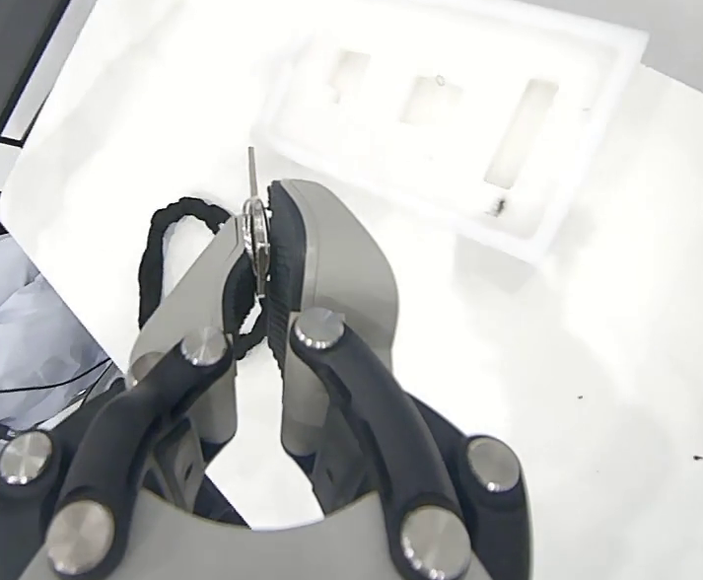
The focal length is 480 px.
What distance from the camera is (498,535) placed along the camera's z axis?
0.071 meters

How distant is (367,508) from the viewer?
69 millimetres

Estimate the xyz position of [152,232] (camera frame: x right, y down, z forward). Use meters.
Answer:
(-0.244, -0.068, 0.547)

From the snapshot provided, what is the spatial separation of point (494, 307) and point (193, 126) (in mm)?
400

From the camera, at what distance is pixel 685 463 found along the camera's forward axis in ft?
1.387

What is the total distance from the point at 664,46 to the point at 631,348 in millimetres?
807

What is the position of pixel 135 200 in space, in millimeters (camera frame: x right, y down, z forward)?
(-287, -115, 584)

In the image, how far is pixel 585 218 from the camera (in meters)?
0.432

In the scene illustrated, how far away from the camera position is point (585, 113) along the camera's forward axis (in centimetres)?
39.3

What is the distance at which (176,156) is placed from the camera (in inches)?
21.98

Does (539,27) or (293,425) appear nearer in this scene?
(293,425)

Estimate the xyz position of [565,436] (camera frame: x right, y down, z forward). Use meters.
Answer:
(0.181, 0.124, 0.450)

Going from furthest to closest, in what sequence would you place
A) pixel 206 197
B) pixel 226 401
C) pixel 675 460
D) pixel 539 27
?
pixel 206 197 → pixel 675 460 → pixel 539 27 → pixel 226 401

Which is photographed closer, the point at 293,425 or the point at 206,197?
the point at 293,425

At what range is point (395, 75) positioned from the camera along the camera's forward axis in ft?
1.441

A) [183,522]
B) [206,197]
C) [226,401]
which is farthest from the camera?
[206,197]

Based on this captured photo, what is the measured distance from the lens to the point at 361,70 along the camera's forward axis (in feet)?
1.473

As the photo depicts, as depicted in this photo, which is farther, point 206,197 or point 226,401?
point 206,197

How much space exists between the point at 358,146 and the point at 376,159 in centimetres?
2.2

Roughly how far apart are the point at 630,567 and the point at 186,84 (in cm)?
66.2

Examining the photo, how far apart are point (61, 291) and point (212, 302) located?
26.09 inches

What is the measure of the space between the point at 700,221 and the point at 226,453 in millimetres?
516

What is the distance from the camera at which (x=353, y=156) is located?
17.89 inches
